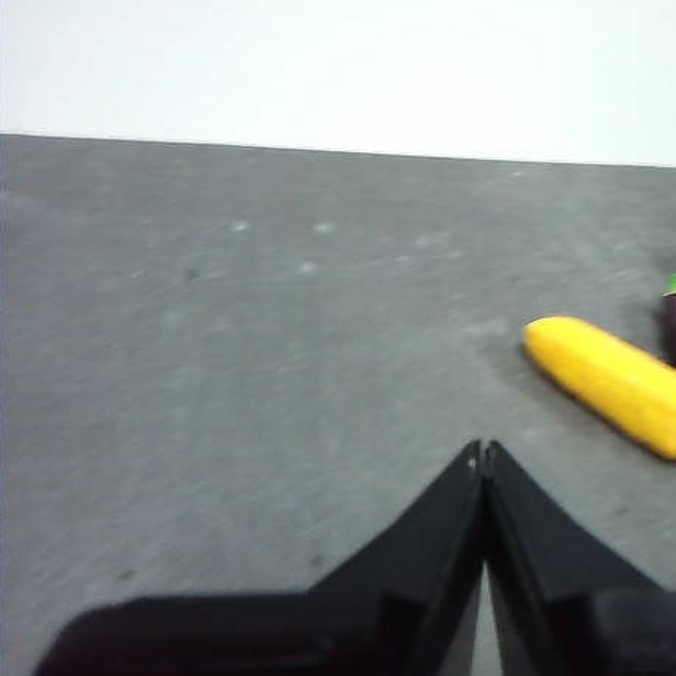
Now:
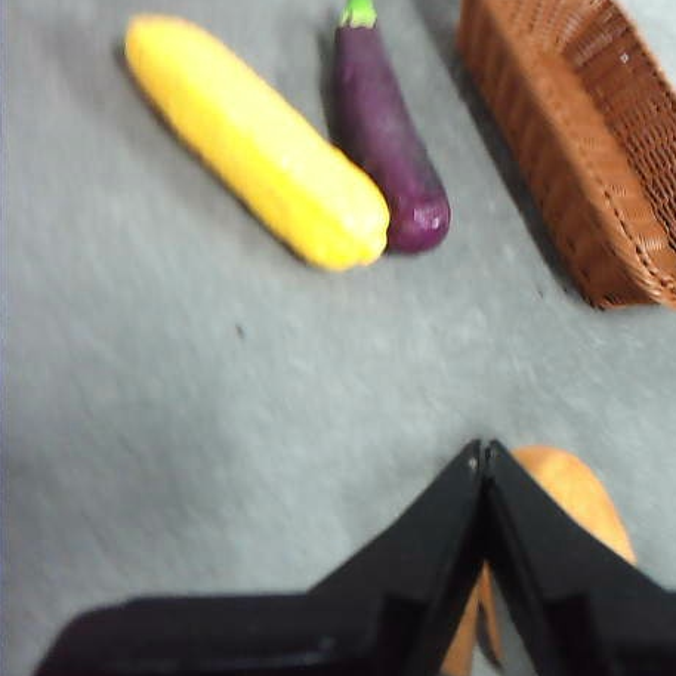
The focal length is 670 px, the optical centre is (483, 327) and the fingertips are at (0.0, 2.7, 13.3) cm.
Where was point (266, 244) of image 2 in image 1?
[634, 451]
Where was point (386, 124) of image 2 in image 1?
out of view
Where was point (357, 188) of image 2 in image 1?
out of view
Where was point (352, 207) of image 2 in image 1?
out of view
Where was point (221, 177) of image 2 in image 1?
[592, 406]
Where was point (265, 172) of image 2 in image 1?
[620, 389]
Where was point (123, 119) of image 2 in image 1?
[528, 383]
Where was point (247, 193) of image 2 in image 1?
[611, 410]
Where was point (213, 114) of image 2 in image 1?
[580, 362]
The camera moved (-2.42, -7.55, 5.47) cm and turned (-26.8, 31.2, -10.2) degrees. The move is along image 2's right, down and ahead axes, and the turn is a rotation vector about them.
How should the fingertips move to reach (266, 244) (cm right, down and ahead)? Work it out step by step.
Match in image 1: (634, 451)
Lens distortion: small
Corrected for the turn = (634, 451) rotated by (26.8, -31.2, 10.2) degrees = (257, 114)
Parallax in y = 114 - 244 = -130 px
Pixels from centre = 114 - 327 = -213 px
Depth = (focal length * move down - pixels from centre * move ahead) / parallax = (670 * (-7.55) - (-213) * 5.47) / (-130) = (-5058.5 - (-1165.11)) / (-130) = -3893.39 / (-130) = 29.9 cm
Right of the camera = (x - centre x) * depth / focal length = (266 - 483) * 29.9 / 670 = -9.7 cm
Down from the camera = (y - centre y) * depth / focal length = (244 - 327) * 29.9 / 670 = -3.7 cm
Offset = (right, down, depth) - fingertips = (-9.7, -3.7, 29.9) - (0.0, 2.7, 13.3) = (-9.7, -6.4, 16.6) cm
Would the fingertips close on that exact spot? no
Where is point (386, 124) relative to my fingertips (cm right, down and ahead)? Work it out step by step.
Match in image 1: out of view, so can't triangulate
Depth by eye: about 33.3 cm
Right of the camera = (x - centre x) * depth / focal length = (386 - 483) * 33.3 / 670 = -4.8 cm
Down from the camera = (y - centre y) * depth / focal length = (124 - 327) * 33.3 / 670 = -10.1 cm
Offset = (right, down, depth) - fingertips = (-4.8, -10.1, 33.3) - (0.0, 2.7, 13.3) = (-4.8, -12.8, 20.0) cm
Would the fingertips close on that exact spot? no
